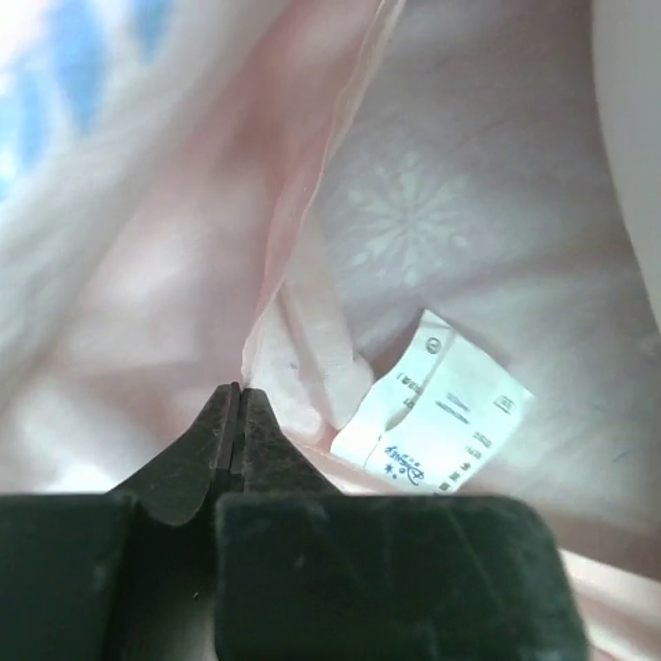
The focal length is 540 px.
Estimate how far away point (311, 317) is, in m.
0.172
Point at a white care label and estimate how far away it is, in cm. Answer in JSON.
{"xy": [441, 413], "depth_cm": 17.7}
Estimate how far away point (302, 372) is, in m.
0.176
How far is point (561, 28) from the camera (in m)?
0.157
